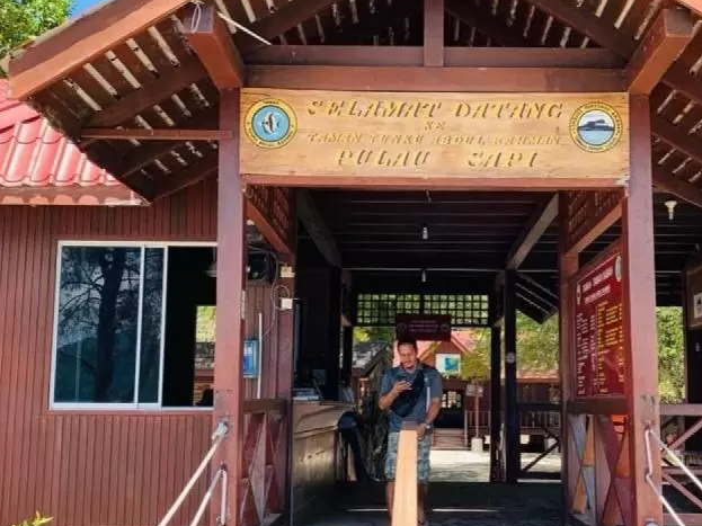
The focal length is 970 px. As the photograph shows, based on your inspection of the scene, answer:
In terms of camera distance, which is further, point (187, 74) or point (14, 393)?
point (14, 393)

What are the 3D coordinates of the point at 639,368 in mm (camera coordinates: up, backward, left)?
(-650, -5854, -1768)

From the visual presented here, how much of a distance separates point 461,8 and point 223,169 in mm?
2371

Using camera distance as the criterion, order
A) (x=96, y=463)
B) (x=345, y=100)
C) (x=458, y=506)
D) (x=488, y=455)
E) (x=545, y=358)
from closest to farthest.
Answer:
(x=345, y=100)
(x=96, y=463)
(x=458, y=506)
(x=488, y=455)
(x=545, y=358)

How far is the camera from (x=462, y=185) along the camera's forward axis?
6196 mm

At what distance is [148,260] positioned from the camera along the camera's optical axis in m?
8.33

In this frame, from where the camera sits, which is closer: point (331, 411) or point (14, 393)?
point (14, 393)

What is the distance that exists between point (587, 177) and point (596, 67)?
0.76 meters

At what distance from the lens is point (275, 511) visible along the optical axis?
835 cm

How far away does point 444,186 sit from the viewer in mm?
6252

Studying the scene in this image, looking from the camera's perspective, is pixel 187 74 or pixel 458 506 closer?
pixel 187 74

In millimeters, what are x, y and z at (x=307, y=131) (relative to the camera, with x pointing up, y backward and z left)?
(838, -6212, 275)

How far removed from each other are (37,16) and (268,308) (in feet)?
48.6

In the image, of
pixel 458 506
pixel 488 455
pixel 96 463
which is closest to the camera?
pixel 96 463

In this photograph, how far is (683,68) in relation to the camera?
20.0 ft

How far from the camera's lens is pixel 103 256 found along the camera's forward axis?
8.39 metres

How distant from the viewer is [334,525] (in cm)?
865

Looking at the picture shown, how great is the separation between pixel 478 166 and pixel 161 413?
11.7ft

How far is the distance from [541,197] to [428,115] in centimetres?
350

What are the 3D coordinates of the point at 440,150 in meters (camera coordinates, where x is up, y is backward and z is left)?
(0.72, -6.15, -0.57)

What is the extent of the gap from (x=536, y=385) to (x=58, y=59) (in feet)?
73.7

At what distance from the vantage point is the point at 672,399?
2992 cm

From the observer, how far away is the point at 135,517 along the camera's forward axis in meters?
8.01
